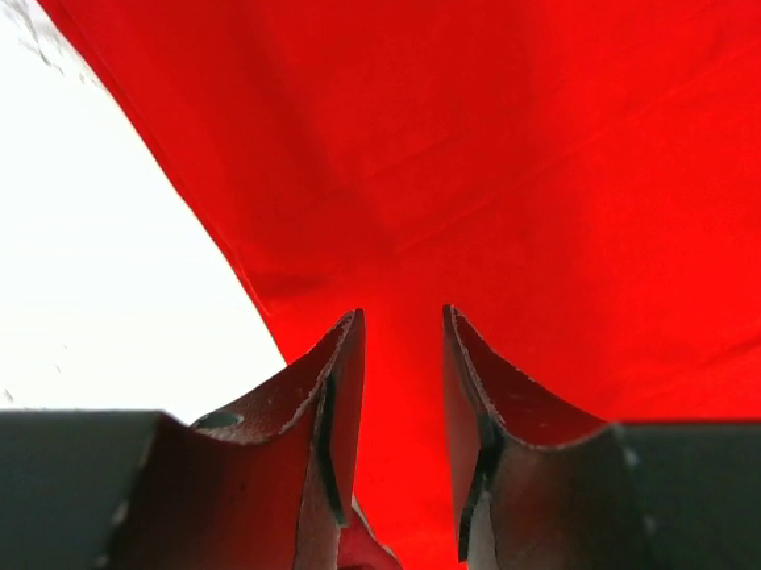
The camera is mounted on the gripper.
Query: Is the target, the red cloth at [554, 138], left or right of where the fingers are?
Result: Right
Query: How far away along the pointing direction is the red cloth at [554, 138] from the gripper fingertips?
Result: ~5.7 centimeters
